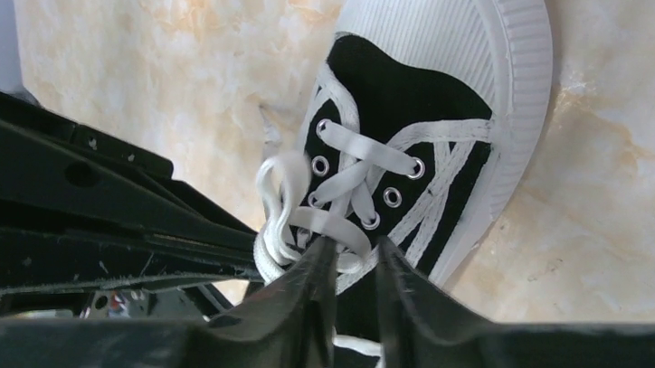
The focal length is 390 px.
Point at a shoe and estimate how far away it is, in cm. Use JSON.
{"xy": [419, 134], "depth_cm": 14.6}
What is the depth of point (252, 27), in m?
0.24
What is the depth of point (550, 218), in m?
0.17
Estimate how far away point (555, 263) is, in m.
0.17
